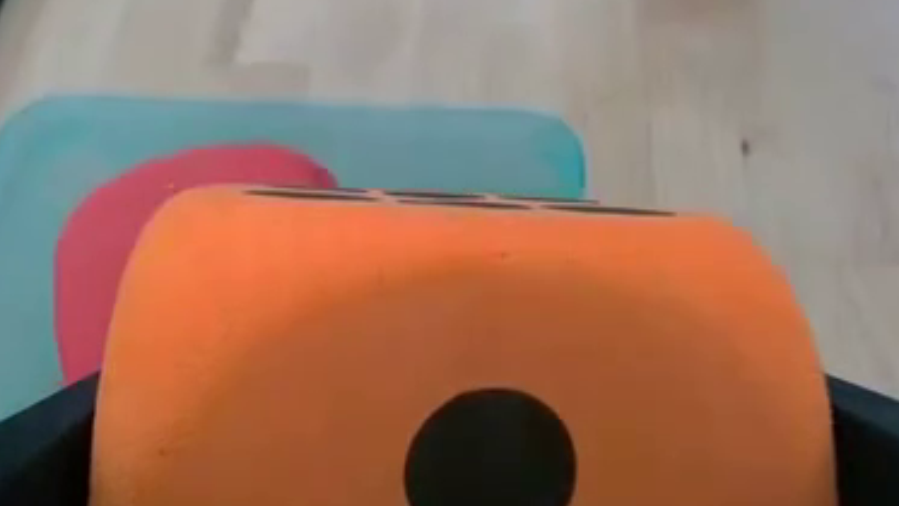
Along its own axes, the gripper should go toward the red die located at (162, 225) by 0.033 m left and 0.028 m up.
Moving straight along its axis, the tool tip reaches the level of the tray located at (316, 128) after 0.210 m.
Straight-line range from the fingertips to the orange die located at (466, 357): 0.037 m.
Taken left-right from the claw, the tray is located 0.033 m left.
